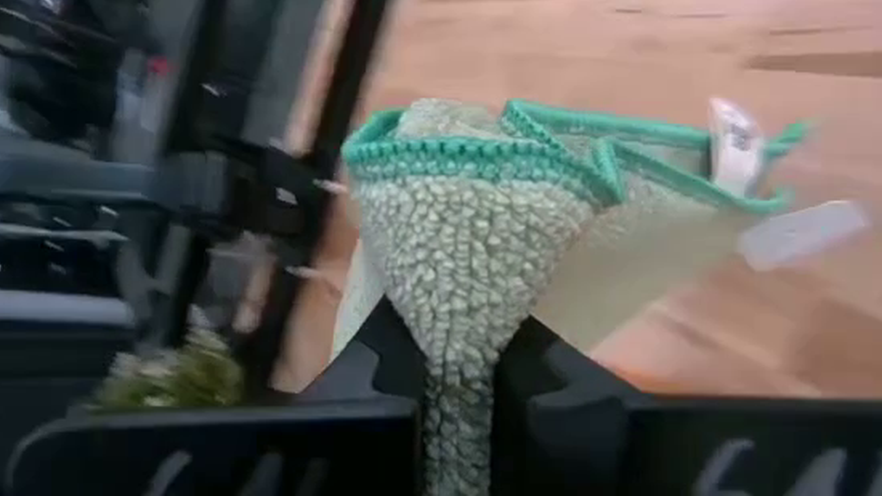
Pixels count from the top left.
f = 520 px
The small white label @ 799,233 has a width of 2cm.
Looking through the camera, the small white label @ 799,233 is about 24cm away.
